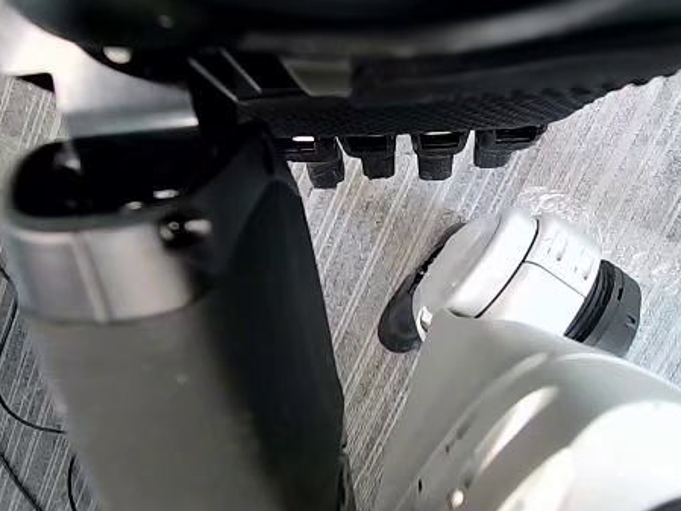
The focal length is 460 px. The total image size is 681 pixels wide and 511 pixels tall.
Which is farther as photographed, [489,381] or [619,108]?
[619,108]

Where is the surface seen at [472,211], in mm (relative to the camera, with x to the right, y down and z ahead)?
(166, -55, 562)

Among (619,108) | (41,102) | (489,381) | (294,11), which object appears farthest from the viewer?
(41,102)

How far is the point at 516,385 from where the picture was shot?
10.7 cm

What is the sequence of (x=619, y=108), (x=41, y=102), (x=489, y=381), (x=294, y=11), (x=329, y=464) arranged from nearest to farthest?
(x=294, y=11), (x=329, y=464), (x=489, y=381), (x=619, y=108), (x=41, y=102)

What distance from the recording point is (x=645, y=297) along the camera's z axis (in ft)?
1.667

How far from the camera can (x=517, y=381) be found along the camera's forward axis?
108 millimetres

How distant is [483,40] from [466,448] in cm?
9.1

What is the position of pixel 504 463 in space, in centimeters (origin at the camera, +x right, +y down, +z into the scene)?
(3.2, 4.1, 8.7)

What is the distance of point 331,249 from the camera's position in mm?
622

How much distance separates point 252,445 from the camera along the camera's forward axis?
5.2 centimetres

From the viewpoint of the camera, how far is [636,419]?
3.07 inches

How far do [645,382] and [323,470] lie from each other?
0.072 metres

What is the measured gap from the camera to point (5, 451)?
2.704 feet

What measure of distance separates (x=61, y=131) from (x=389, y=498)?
2.610 ft

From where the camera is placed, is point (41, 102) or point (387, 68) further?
point (41, 102)

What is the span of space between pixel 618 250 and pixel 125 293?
0.585 meters

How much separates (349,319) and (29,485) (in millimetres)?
633

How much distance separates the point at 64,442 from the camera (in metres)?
0.784

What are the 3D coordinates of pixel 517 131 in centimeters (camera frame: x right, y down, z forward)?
(4.4, -3.1, 11.0)

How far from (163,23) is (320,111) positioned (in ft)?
0.122

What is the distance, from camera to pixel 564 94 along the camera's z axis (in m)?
0.067

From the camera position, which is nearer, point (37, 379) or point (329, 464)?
point (329, 464)
